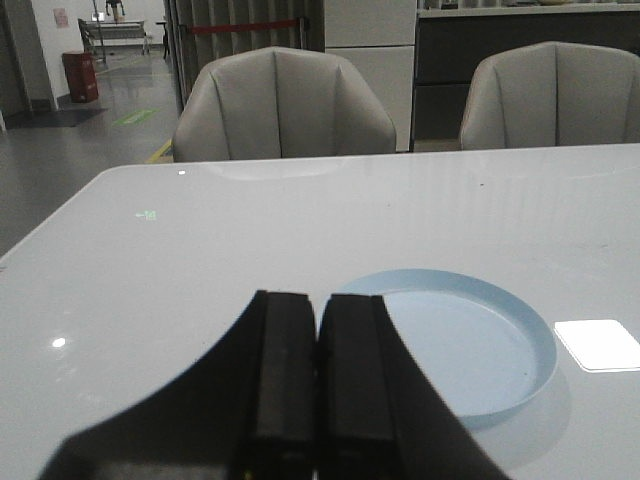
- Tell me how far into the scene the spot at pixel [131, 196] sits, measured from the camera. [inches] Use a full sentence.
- In this image, the depth of the spot at pixel [131, 196] is roughly 30 inches.
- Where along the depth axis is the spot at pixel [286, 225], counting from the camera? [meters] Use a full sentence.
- Relative to the camera, the spot at pixel [286, 225] sits at a depth of 0.65 meters.
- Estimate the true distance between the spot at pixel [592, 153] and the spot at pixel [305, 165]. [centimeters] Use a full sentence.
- The segment joining the spot at pixel [592, 153] and the spot at pixel [305, 165] has a length of 52 centimeters.
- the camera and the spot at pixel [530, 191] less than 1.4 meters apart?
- Yep
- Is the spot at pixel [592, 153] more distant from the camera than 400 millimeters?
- Yep
